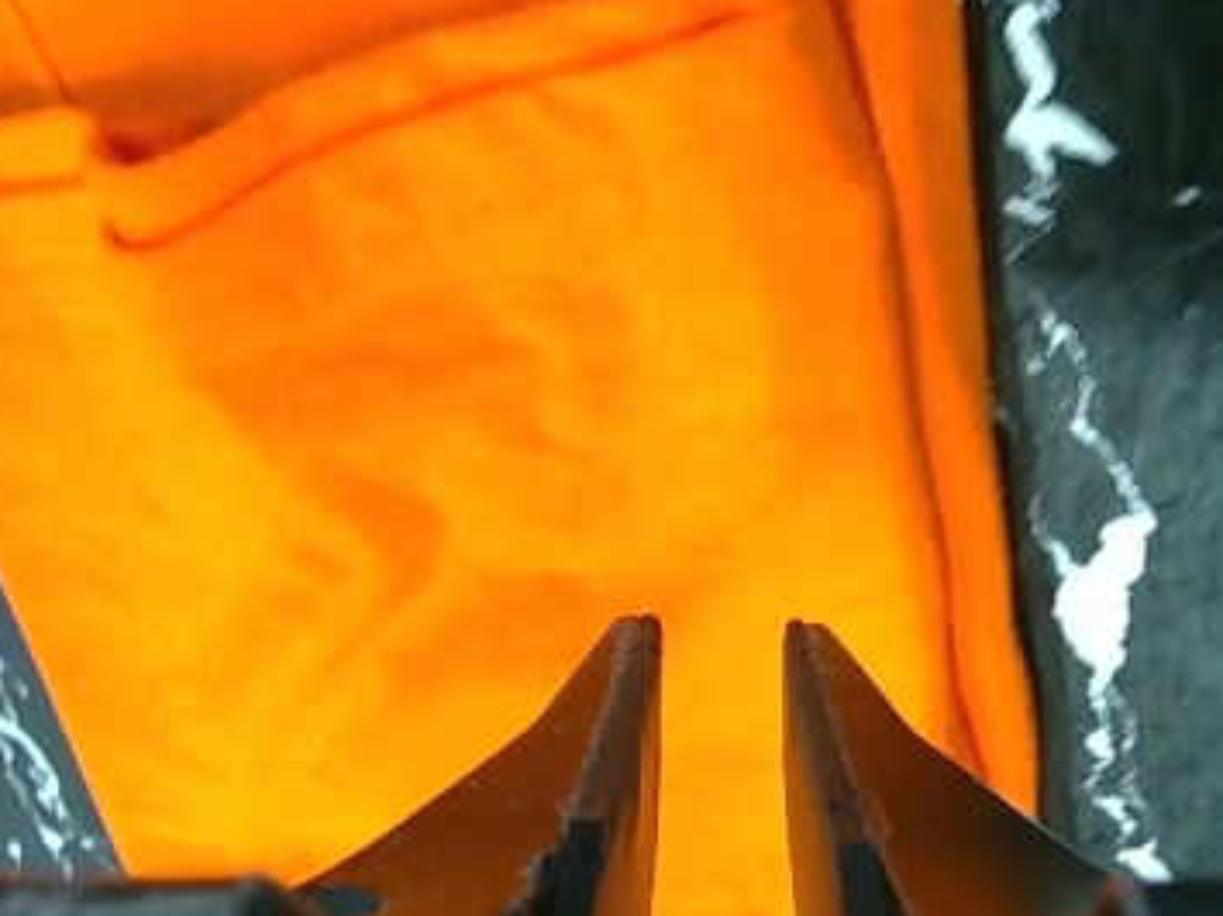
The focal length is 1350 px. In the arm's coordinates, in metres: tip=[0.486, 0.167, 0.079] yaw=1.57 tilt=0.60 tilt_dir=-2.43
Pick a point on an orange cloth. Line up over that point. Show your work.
Orange cloth: at (387, 77)
Spot straight below the gripper: (876, 464)
Offset right in the picture ≈ -0.070 m
Offset up in the picture ≈ 0.052 m
Picture right, in the arm's axes = (cos(yaw), sin(yaw)) = (cos(1.57), sin(1.57)) = (0.001, 1.000)
Picture up, in the arm's axes = (-sin(yaw), cos(yaw)) = (-1.000, 0.001)
Move = offset right · picture right + offset up · picture up = -0.070 · (0.001, 1.000) + 0.052 · (-1.000, 0.001) = (-0.052, -0.070) m
Target = tip + move = (0.486, 0.167) + (-0.052, -0.070) = (0.434, 0.097) m
Distance to move = √((-0.052)² + (-0.070)²) = 0.087 m
Already lined up (within 0.02 m)? 0.087 ≥ 0.02, so no
